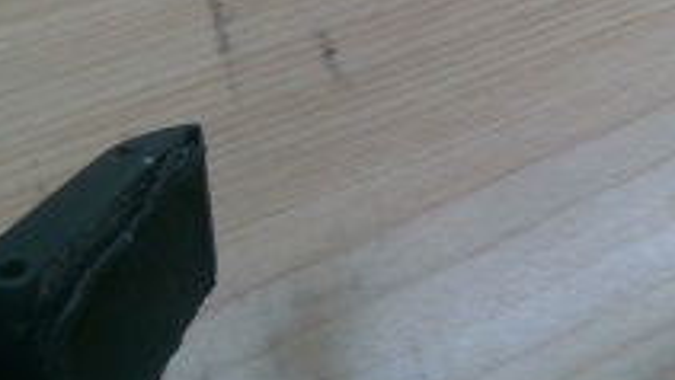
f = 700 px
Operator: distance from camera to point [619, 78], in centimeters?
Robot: 13.4 centimeters
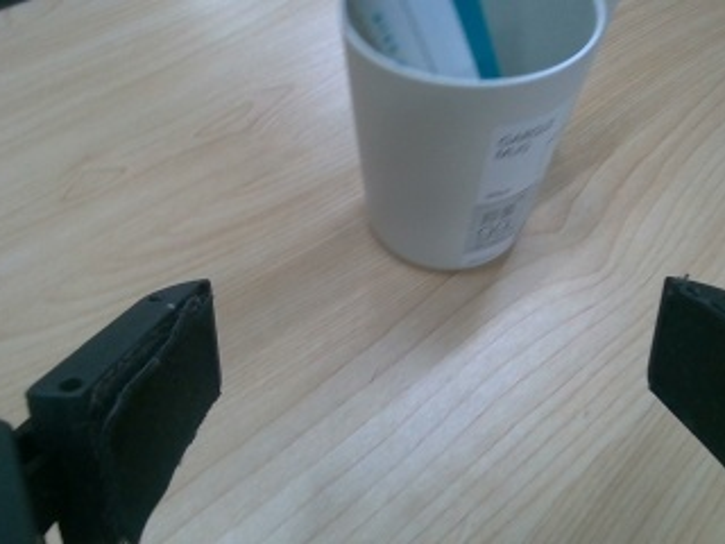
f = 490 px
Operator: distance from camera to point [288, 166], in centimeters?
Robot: 24.2 centimeters
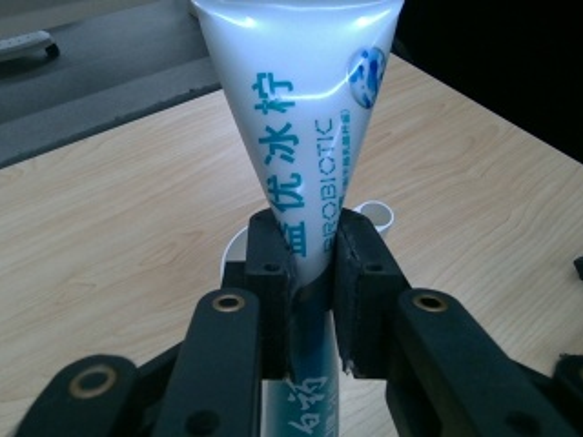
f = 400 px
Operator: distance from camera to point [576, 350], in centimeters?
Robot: 30.8 centimeters
